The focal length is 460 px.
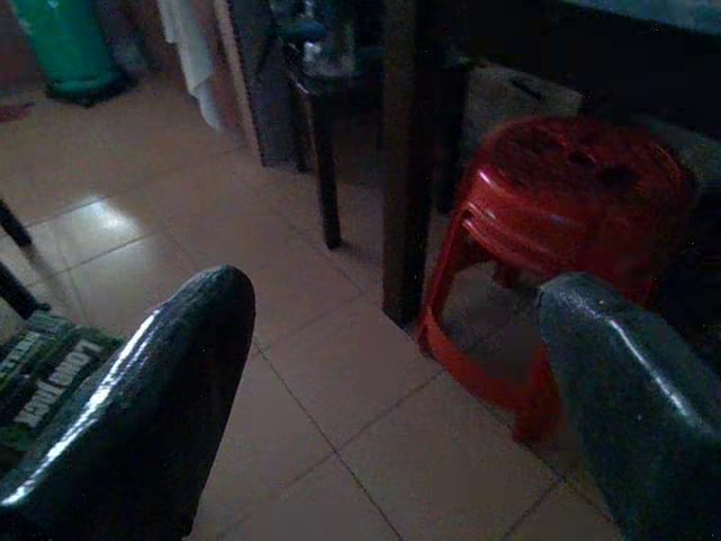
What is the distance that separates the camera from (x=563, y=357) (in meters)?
0.089

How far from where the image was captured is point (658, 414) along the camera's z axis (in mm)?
64

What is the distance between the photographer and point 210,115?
1.408 metres

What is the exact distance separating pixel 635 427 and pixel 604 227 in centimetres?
53.7

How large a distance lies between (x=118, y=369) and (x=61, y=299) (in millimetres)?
1186

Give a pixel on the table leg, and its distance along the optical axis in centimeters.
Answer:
(406, 158), 70.5 centimeters

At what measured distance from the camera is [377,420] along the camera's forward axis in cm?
83.4

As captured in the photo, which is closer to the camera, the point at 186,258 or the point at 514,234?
the point at 514,234

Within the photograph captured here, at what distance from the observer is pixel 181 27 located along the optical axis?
124.1 centimetres

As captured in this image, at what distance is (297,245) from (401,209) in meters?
0.433

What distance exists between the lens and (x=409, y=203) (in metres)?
0.765

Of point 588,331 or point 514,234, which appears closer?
point 588,331

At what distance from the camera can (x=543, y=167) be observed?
2.046 ft

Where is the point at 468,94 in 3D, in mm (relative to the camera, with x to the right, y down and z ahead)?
(265, -429, 1133)

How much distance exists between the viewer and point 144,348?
66mm

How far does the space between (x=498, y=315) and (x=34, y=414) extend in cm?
86.7

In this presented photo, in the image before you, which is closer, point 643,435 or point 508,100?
point 643,435

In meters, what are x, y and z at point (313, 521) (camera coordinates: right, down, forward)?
(-0.078, 0.412, 0.728)
